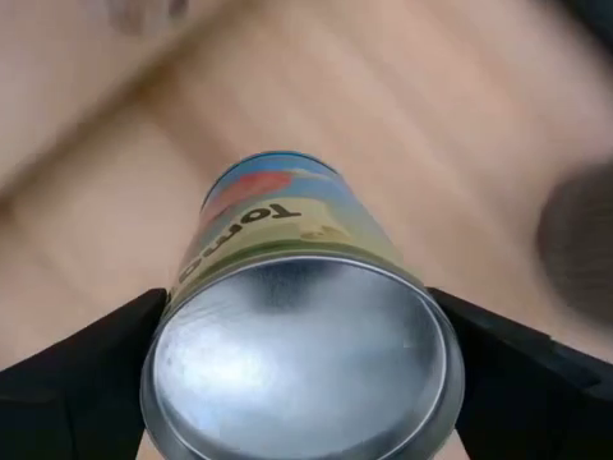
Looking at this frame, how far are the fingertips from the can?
approx. 2.6 cm
